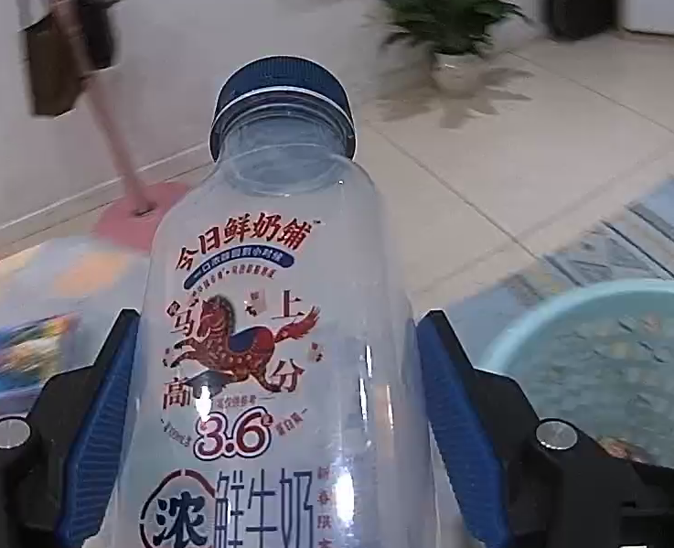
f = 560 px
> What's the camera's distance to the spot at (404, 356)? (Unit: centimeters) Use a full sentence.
In camera coordinates, the spot at (404, 356) has a depth of 10.8 centimeters.
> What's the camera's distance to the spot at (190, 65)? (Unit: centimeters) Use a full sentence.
In camera coordinates, the spot at (190, 65) has a depth of 163.0 centimeters.
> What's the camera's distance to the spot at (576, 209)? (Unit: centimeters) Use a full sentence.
In camera coordinates, the spot at (576, 209) has a depth of 141.6 centimeters.
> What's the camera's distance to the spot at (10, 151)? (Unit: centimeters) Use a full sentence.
In camera coordinates, the spot at (10, 151) has a depth of 152.0 centimeters.
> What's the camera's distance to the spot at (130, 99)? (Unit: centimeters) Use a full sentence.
In camera coordinates, the spot at (130, 99) has a depth of 161.0 centimeters.
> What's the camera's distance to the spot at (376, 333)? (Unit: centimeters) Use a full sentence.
In camera coordinates, the spot at (376, 333) has a depth of 10.4 centimeters.
